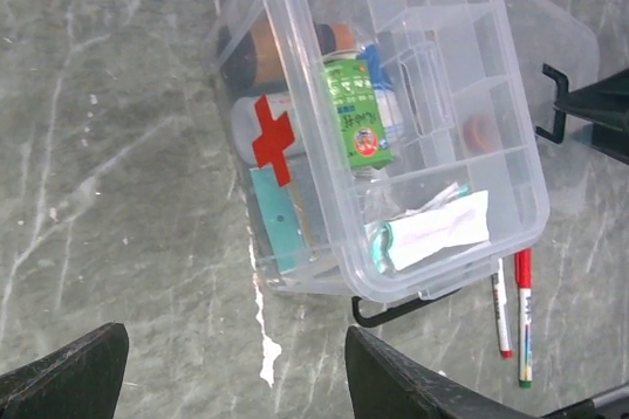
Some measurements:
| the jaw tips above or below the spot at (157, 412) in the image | above |
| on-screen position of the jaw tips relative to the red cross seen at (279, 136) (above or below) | below |
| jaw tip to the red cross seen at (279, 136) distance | 17 cm |
